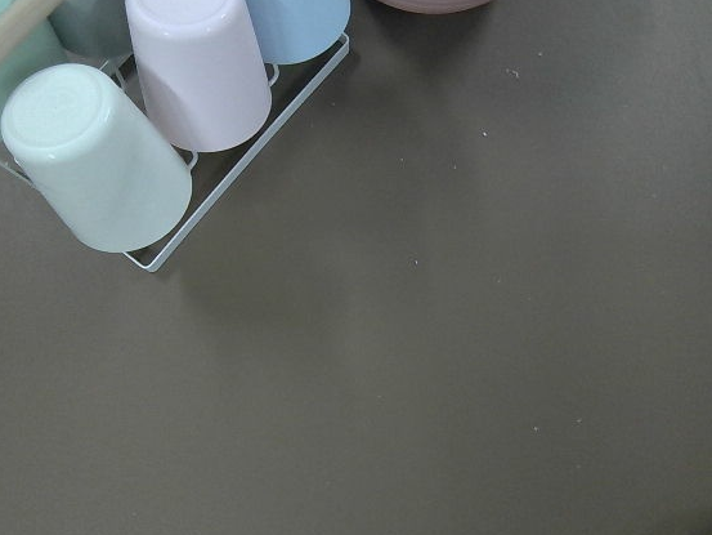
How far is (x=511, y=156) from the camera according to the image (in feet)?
1.449

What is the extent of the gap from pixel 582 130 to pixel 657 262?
10.9cm

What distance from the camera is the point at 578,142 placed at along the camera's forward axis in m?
0.445

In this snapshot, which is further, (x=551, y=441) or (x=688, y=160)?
(x=688, y=160)

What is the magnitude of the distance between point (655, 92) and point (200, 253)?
1.177ft

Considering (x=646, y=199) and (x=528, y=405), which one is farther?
(x=646, y=199)

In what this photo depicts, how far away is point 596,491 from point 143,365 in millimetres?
315

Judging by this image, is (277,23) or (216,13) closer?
(216,13)

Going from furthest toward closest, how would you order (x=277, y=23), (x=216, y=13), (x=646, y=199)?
(x=646, y=199) → (x=277, y=23) → (x=216, y=13)

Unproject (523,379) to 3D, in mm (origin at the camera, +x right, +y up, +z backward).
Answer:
(114, -76, -411)

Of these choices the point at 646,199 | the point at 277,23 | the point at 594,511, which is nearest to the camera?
the point at 277,23

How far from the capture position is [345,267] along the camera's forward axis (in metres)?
0.424

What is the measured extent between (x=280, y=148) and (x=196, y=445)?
0.709 feet

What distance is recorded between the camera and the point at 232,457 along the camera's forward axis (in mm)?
398

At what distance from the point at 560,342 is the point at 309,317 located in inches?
6.86

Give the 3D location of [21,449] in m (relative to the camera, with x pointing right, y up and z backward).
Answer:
(-0.224, -0.121, -0.396)

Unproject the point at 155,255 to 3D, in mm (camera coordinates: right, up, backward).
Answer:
(-142, 8, -423)

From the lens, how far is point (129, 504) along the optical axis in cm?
39.1

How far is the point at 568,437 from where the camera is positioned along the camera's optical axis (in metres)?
0.404

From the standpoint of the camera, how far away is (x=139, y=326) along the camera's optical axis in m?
0.413

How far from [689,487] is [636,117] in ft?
0.860

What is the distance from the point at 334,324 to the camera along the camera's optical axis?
0.416 m

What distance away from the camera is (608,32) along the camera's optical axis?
0.462 meters
